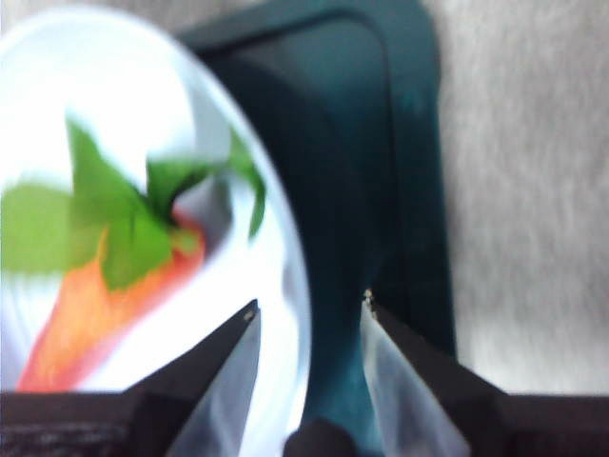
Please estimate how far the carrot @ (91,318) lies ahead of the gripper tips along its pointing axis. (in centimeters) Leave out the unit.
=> 2.2
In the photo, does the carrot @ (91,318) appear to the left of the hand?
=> Yep.
